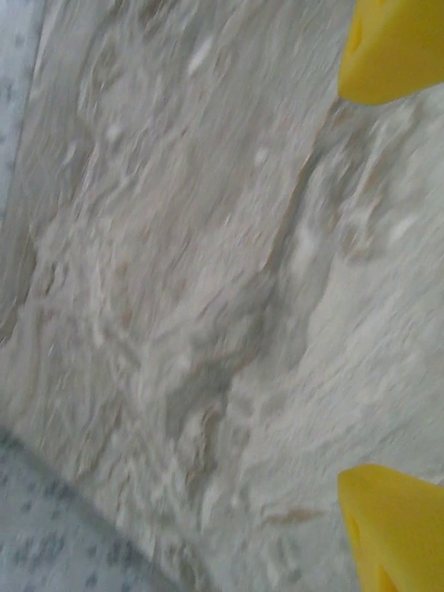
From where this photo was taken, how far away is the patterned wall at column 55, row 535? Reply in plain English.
Relative to the camera, the patterned wall at column 55, row 535 sits at a depth of 37.8 centimeters.

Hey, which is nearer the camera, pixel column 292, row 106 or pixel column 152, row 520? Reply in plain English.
From the camera's viewpoint, the closer of pixel column 292, row 106 and pixel column 152, row 520 is pixel column 292, row 106.

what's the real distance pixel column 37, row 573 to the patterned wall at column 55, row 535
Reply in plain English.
Pixel column 37, row 573 and the patterned wall at column 55, row 535 are 4.2 centimeters apart.

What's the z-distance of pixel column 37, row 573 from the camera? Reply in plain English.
In this image, the depth of pixel column 37, row 573 is roughly 33.8 centimeters.

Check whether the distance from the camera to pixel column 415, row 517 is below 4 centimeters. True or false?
false

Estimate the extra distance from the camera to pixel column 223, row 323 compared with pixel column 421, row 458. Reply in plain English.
From the camera, pixel column 223, row 323 is more distant than pixel column 421, row 458 by 7.4 centimeters.

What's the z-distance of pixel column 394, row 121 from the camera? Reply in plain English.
Measured from the camera, pixel column 394, row 121 is 22.9 centimeters away.

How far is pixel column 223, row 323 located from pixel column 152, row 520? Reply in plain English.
distance from pixel column 223, row 323 to pixel column 152, row 520 is roughly 19.5 centimeters

